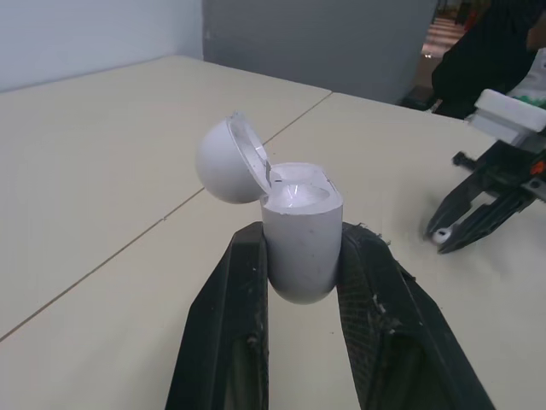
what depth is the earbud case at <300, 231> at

About 3.0 inches.

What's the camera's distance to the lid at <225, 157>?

About 3.1 inches.

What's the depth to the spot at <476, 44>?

About 36.5 inches.

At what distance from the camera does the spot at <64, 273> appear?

About 9.1 inches.

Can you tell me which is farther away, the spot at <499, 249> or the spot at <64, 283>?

The spot at <499, 249>.

